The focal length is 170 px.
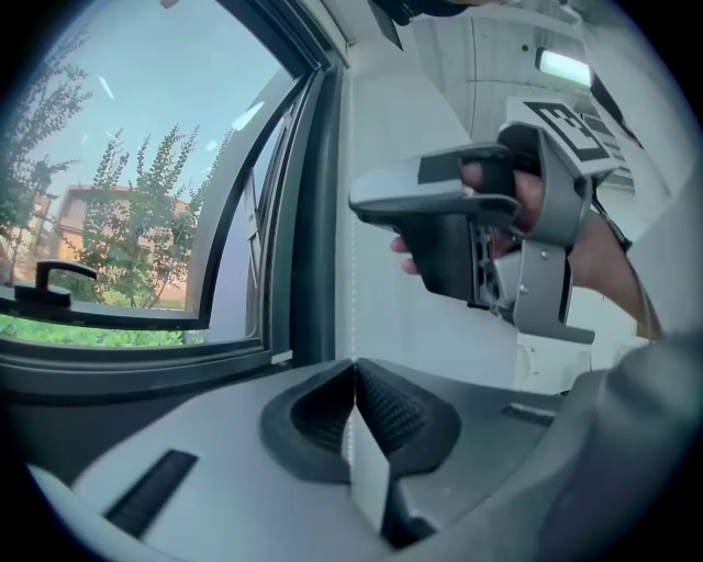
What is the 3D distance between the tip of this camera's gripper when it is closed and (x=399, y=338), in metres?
0.101

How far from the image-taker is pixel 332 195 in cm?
24.9

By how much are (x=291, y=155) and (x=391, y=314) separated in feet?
0.898

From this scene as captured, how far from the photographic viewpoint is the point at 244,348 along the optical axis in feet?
0.502

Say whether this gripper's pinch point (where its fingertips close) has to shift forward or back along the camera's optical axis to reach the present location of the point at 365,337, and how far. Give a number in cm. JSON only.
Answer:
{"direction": "forward", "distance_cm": 10.3}

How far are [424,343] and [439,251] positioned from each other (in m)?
0.119

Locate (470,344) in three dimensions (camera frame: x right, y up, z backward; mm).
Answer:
(135, -74, -159)

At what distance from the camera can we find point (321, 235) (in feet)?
0.725

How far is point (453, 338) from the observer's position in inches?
6.63

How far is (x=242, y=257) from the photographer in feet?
0.929

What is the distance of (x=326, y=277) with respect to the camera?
0.220 m

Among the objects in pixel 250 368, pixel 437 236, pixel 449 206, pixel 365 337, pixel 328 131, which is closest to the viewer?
pixel 449 206

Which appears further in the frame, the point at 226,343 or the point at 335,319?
the point at 335,319

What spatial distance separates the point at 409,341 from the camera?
189 millimetres

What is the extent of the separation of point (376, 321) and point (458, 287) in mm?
119

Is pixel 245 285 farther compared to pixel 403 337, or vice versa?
pixel 245 285

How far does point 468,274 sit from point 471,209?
53 mm

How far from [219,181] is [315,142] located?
219 millimetres

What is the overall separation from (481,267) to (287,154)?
11.85 inches

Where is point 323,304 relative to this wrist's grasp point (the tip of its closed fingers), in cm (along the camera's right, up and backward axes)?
(-4.5, 2.1, -9.9)

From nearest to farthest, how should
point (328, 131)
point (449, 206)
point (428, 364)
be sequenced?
point (449, 206) → point (428, 364) → point (328, 131)

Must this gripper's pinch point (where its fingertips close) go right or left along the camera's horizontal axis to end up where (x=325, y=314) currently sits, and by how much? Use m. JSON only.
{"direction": "left", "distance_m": 0.042}

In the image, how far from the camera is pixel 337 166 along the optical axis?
27.1 centimetres

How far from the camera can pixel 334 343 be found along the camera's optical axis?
0.726 feet

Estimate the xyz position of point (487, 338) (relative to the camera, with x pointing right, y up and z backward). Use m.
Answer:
(0.153, -0.068, -0.152)

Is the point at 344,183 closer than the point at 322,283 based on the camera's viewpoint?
No

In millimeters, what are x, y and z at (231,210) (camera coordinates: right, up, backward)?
(-253, 145, -285)
